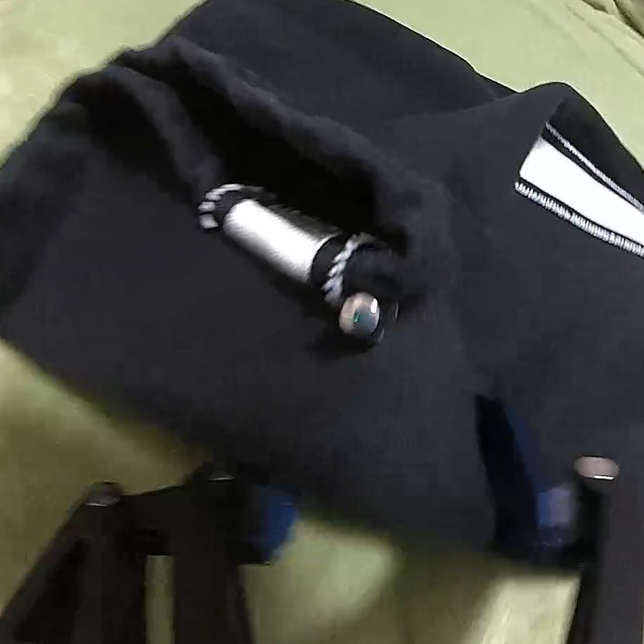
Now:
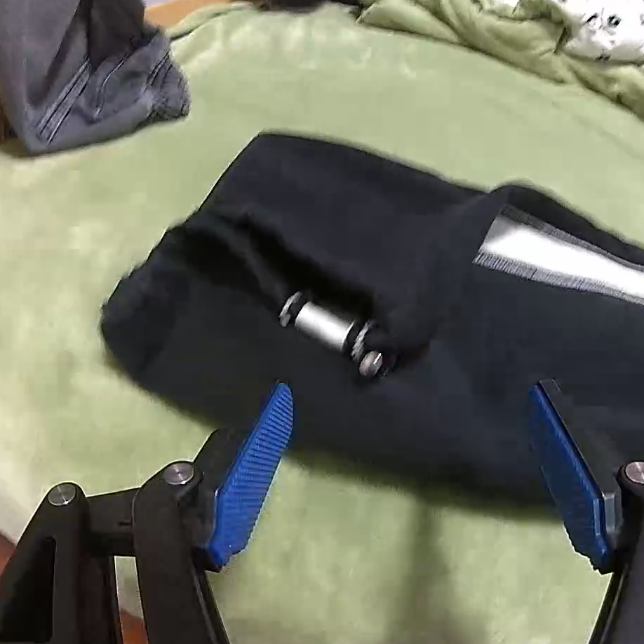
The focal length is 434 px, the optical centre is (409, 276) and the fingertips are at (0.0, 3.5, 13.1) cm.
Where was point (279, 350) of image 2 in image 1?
[202, 280]
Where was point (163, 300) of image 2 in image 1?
[36, 195]
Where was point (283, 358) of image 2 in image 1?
[207, 295]
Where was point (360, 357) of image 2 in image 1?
[340, 299]
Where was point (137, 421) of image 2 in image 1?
out of view
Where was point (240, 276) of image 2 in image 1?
[158, 158]
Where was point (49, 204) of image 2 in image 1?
out of view
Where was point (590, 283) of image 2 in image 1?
[632, 243]
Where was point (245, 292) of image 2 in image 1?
[163, 183]
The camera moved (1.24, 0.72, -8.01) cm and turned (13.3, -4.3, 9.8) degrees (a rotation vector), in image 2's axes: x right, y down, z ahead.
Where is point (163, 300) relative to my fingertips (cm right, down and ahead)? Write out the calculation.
Match in image 1: (36, 195)
Lens distortion: too large to triangulate
Estimated depth ≈ 17.8 cm
Right of the camera ≈ -11.4 cm
Down from the camera ≈ 1.1 cm
From the fingertips = (right, down, depth) - fingertips = (-11.4, 1.1, 17.8) - (0.0, 3.5, 13.1) = (-11.4, -2.4, 4.7) cm
Between the fingers? no
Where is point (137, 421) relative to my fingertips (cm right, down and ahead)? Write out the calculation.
Match in image 1: out of view, so can't triangulate
Estimated depth ≈ 15.0 cm
Right of the camera ≈ -11.5 cm
Down from the camera ≈ 6.2 cm
From the fingertips = (right, down, depth) - fingertips = (-11.5, 6.2, 15.0) - (0.0, 3.5, 13.1) = (-11.5, 2.7, 1.9) cm
Between the fingers? no
